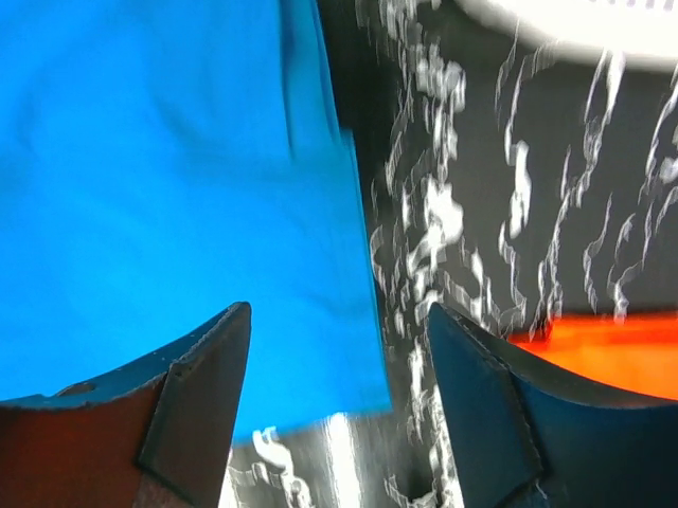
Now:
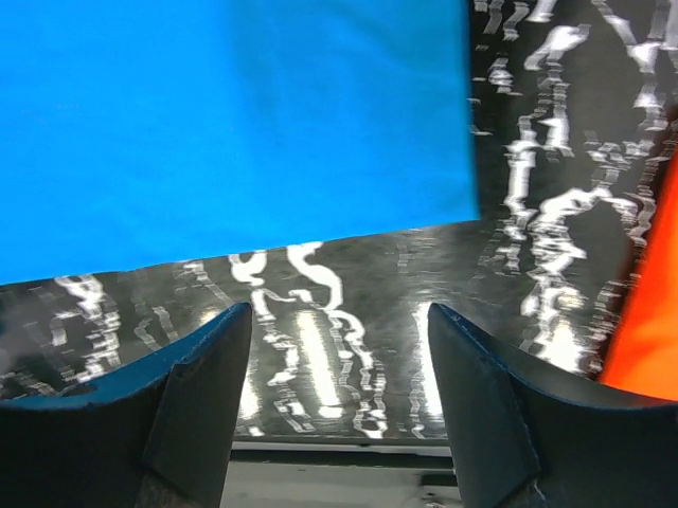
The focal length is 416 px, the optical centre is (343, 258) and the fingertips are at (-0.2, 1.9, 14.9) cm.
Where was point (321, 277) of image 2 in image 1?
[275, 455]
